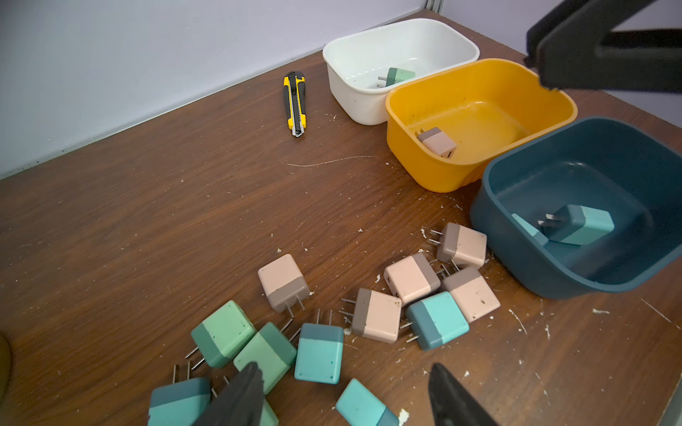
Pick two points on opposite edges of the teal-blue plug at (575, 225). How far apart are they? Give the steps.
Physical size ≈ 4.3 cm
Edges: (573, 244), (579, 205)
Apparent size = √((579 - 573)² + (244 - 205)²) = 39 px
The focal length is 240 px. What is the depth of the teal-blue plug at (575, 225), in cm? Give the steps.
Depth = focal length · physical size / apparent size = 240 · 4.3 / 39 = 26.5 cm
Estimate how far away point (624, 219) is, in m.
0.31
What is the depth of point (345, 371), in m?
0.23
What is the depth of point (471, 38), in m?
0.56
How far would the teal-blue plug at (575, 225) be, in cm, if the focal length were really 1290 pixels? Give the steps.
Depth = focal length · physical size / apparent size = 1290 · 4.3 / 39 = 142.2 cm
